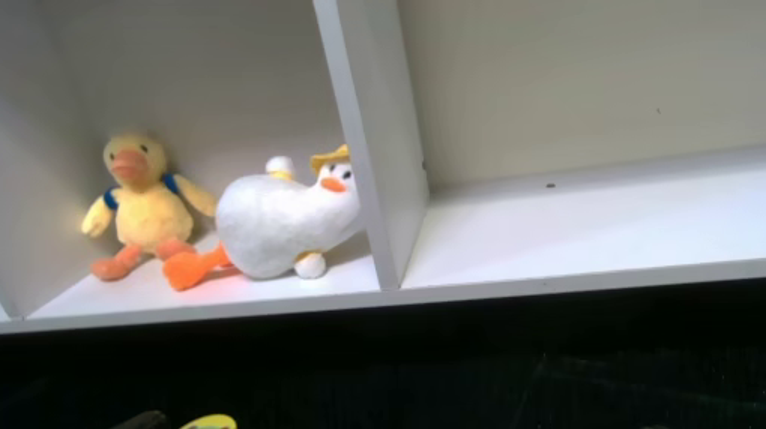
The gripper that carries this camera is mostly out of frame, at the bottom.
The TCP must translate sideways to align with the yellow duck plush, by 0.24 m left.
The fingertips would come level with the yellow duck plush after a forward move of 0.33 m.
